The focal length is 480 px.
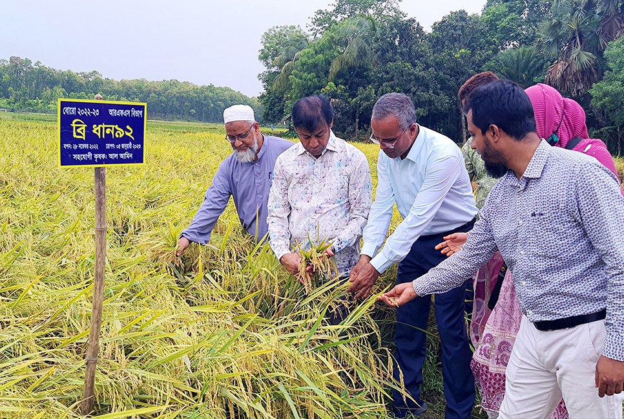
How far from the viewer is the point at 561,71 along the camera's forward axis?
17.3 m

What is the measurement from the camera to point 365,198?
2354mm

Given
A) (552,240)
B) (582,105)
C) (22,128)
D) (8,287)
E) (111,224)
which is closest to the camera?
(552,240)

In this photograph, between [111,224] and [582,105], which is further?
[582,105]

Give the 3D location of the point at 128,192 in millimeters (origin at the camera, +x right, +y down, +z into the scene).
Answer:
(-1603, -149, 4176)

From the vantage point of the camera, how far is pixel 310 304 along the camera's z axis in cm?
231

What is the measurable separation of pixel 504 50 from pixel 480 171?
27237 millimetres

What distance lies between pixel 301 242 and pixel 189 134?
13.8 meters

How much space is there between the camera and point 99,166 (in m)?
1.47

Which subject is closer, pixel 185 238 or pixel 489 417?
pixel 489 417

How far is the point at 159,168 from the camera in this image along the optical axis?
5.71 metres

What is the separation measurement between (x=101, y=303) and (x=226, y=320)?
63 cm

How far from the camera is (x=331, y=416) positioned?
1791 mm

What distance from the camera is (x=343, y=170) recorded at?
229cm

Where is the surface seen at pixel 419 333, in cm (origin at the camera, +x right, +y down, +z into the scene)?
(54, 62, 240)

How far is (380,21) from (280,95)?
366 inches

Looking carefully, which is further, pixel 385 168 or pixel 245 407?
pixel 385 168

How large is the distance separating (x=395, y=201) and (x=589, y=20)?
19.1 metres

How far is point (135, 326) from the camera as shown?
1.92 meters

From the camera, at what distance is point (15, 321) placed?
187 cm

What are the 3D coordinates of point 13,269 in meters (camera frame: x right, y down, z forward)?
(-1.45, 0.29, 2.34)

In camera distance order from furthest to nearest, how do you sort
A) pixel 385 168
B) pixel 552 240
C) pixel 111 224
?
pixel 111 224, pixel 385 168, pixel 552 240

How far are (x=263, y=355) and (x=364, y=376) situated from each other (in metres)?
0.51
